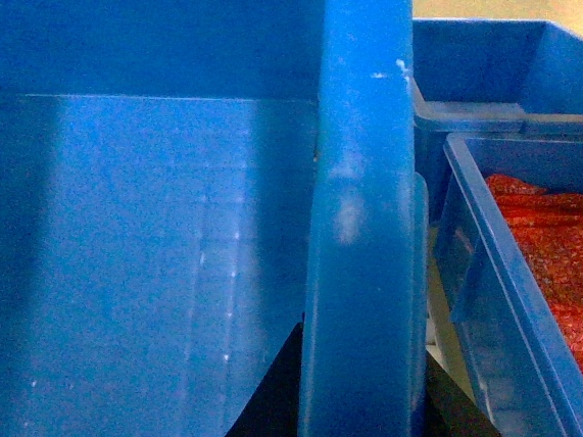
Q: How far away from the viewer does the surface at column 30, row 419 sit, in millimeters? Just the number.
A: 220
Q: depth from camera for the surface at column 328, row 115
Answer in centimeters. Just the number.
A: 7.3
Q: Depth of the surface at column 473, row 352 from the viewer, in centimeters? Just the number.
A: 35.0
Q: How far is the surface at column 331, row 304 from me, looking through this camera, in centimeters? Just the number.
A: 6.4
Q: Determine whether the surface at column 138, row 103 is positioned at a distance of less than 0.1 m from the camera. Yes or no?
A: No.
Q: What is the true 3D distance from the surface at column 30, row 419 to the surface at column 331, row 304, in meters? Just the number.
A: 0.235
